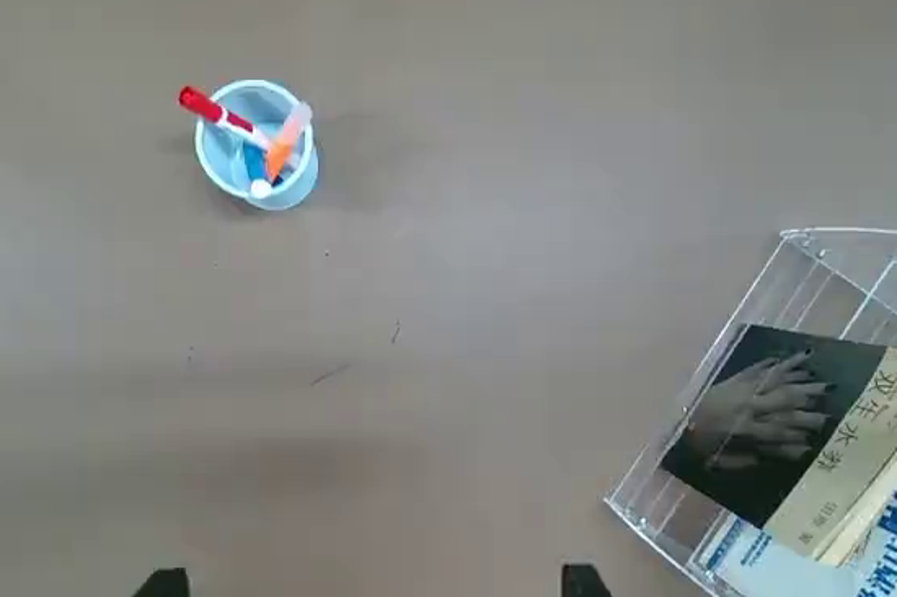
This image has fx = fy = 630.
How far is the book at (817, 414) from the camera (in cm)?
47.8
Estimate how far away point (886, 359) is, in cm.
44.8
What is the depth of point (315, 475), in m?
0.609
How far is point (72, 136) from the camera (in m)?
0.576
